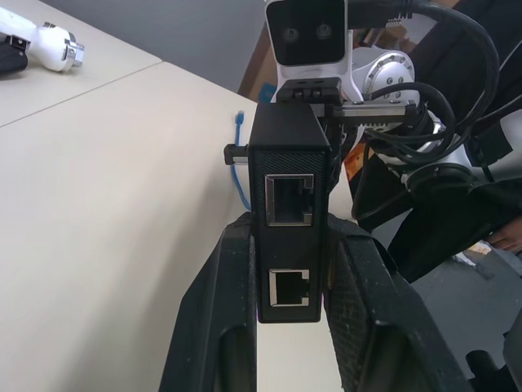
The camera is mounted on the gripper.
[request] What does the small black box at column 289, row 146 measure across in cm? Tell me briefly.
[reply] Roughly 1.9 centimeters.
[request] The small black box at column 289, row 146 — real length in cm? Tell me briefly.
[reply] Approximately 7.6 centimeters.
